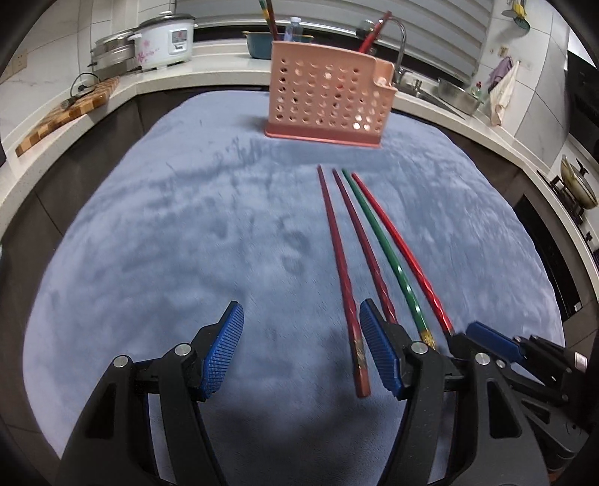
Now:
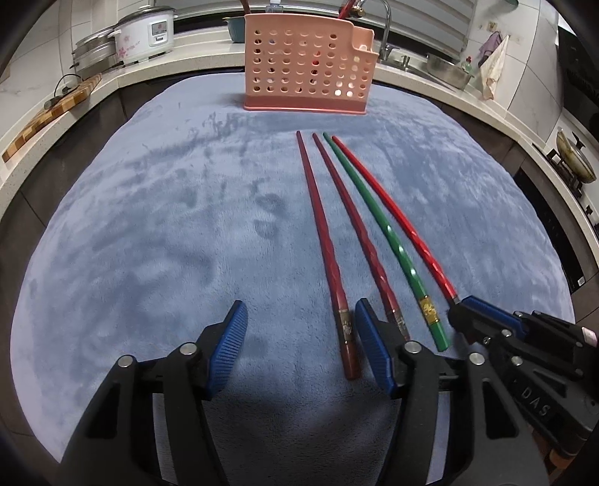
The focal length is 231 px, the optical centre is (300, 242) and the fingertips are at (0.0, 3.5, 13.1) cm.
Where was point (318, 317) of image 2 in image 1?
[337, 345]
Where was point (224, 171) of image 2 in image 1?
[251, 204]
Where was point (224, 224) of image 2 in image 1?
[254, 258]
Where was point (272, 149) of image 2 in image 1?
[295, 183]
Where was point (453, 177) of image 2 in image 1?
[458, 214]
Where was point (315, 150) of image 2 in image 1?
[335, 188]
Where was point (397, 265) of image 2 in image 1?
[404, 302]
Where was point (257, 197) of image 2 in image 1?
[283, 233]
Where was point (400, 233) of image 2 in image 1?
[408, 272]
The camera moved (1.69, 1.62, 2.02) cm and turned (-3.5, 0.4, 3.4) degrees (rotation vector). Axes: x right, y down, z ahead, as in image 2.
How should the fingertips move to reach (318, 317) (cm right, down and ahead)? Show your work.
Same point in image 1: (337, 345)
Lens distortion: too large to triangulate
Depth by eye ≈ 12.4 cm
Right of the camera ≈ 1.0 cm
Down from the camera ≈ 4.2 cm
From the fingertips = (right, down, depth) - fingertips = (1.0, 4.2, 12.4) - (0.0, 3.5, 13.1) = (1.0, 0.7, -0.7) cm
Between the fingers? yes
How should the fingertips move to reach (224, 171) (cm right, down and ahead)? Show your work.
Same point in image 1: (251, 204)
Lens distortion: too large to triangulate
Depth by eye ≈ 18.6 cm
Right of the camera ≈ -6.6 cm
Down from the camera ≈ -6.2 cm
From the fingertips = (right, down, depth) - fingertips = (-6.6, -6.2, 18.6) - (0.0, 3.5, 13.1) = (-6.6, -9.7, 5.5) cm
Between the fingers? no
